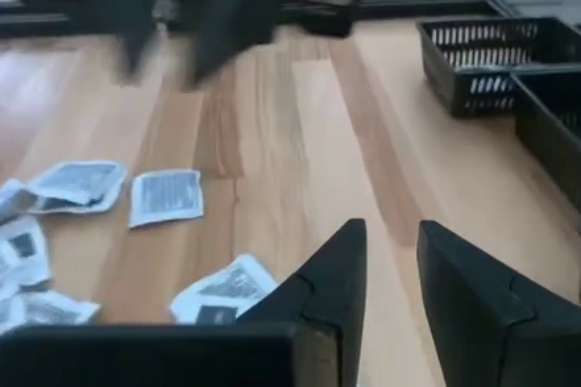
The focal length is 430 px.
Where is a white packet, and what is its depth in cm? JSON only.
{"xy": [165, 190], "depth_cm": 30.1}
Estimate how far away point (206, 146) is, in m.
0.347
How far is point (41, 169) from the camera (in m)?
0.320
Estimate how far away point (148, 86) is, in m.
0.421
